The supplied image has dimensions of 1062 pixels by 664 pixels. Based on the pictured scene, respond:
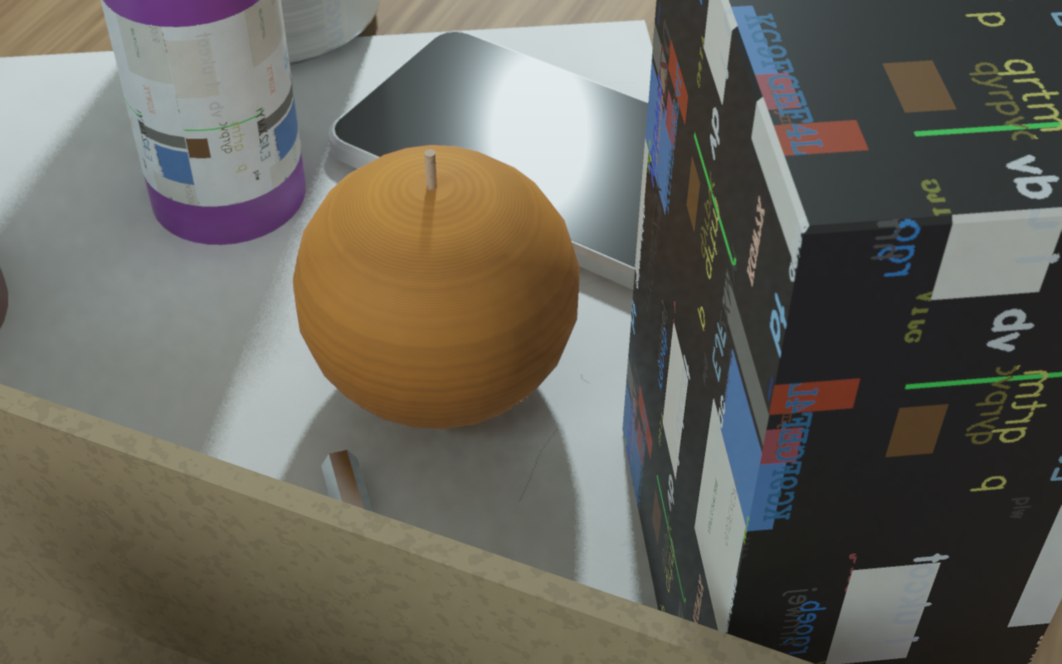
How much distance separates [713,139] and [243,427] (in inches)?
7.11

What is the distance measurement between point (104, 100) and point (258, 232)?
0.284 ft

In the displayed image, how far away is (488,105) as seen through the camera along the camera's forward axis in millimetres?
455

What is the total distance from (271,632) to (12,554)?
6.8 centimetres

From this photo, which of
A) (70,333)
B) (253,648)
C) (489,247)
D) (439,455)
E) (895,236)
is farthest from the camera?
(70,333)

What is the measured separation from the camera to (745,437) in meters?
0.232

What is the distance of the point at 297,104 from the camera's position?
18.44 inches

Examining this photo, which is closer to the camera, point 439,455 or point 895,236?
point 895,236

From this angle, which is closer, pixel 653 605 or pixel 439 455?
pixel 653 605

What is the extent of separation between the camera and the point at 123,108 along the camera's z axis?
1.530 ft

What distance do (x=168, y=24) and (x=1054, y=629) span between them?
0.260 metres

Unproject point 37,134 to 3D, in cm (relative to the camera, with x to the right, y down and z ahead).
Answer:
(-15.4, -6.2, 45.7)

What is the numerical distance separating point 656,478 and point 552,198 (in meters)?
0.125

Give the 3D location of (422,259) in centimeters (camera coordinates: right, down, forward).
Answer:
(-2.5, -1.6, 33.1)

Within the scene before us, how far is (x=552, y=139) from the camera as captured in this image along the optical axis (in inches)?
17.47

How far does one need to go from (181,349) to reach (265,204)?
0.051m

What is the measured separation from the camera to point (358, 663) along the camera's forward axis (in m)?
0.296

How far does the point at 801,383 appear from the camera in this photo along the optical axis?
0.692ft

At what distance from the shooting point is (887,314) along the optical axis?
202 mm

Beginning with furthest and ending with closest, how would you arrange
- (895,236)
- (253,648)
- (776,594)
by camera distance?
1. (253,648)
2. (776,594)
3. (895,236)

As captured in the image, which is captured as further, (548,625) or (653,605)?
(653,605)

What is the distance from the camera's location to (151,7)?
0.365m

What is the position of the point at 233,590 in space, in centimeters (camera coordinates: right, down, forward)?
(-6.0, 5.2, 29.6)
